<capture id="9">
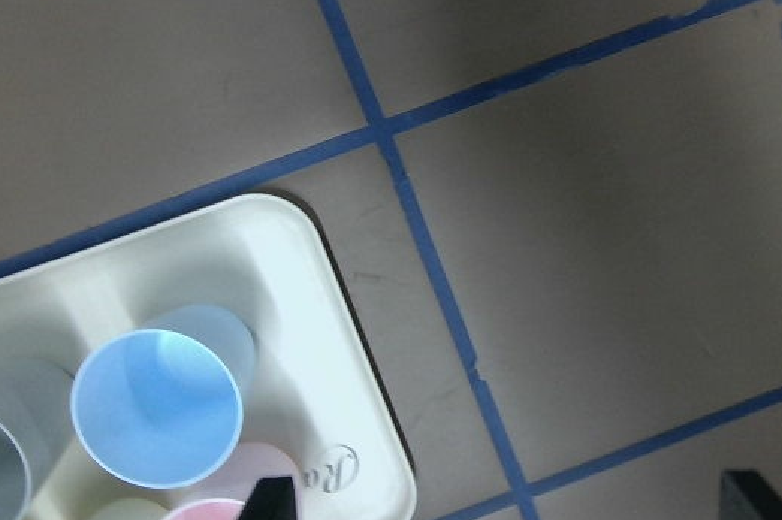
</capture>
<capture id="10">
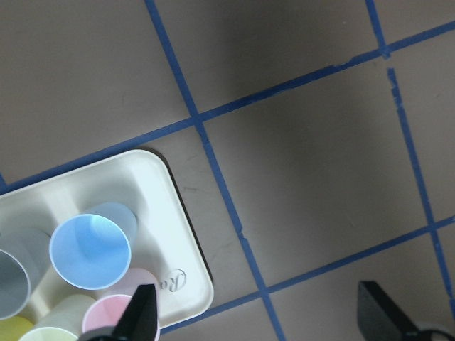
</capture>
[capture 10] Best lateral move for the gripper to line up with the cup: left.
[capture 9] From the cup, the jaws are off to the right as seen in the photo.
